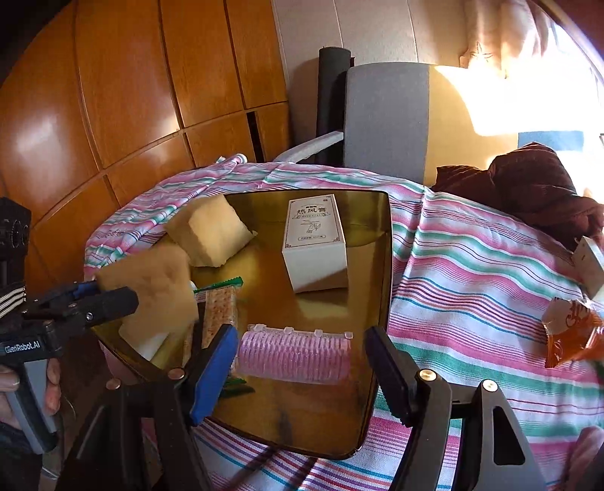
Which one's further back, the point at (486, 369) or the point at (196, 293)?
the point at (196, 293)

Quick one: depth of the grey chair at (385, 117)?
72.5 centimeters

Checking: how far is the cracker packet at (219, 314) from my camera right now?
18.0 centimeters

